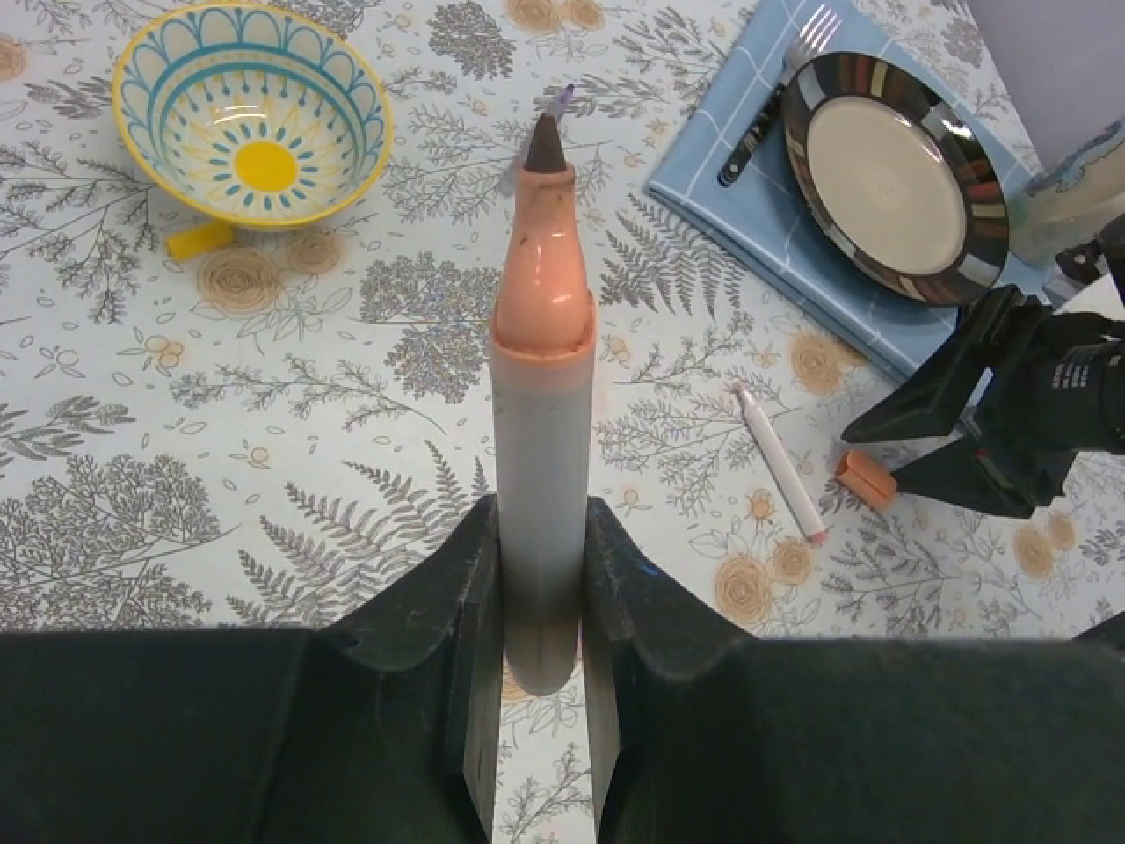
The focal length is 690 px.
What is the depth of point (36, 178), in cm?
32.8
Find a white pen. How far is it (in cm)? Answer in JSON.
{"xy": [802, 509], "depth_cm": 42.9}
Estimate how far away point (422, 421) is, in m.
0.36
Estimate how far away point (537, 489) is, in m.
0.10
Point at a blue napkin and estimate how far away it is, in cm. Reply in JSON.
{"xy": [760, 220], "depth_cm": 48.9}
